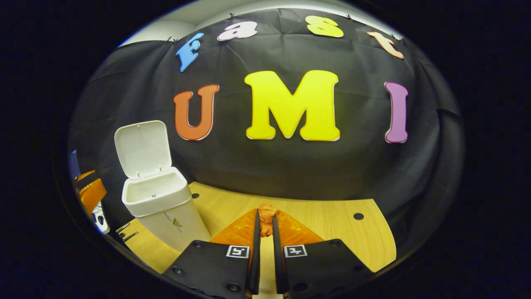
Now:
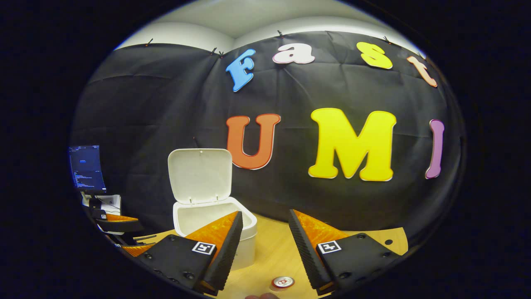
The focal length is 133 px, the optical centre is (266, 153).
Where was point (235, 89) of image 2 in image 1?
[181, 70]
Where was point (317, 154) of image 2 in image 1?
[252, 115]
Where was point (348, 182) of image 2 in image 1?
[291, 143]
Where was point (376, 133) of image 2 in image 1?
[313, 91]
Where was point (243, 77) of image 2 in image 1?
[189, 58]
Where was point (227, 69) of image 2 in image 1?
[177, 53]
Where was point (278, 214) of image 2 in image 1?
[230, 184]
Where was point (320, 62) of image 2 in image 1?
[261, 35]
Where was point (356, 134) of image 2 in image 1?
[291, 93]
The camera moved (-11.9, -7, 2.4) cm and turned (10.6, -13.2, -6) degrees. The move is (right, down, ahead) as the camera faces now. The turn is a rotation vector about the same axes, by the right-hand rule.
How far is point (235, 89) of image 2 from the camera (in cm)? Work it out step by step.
In image 1: (181, 70)
Lens distortion: too large to triangulate
Depth ≈ 65.1 cm
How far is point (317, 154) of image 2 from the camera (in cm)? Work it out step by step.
In image 1: (252, 115)
Lens distortion: too large to triangulate
Depth ≈ 48.5 cm
